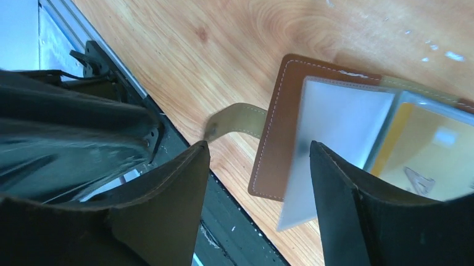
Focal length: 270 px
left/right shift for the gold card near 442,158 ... right by 10.4 centimeters
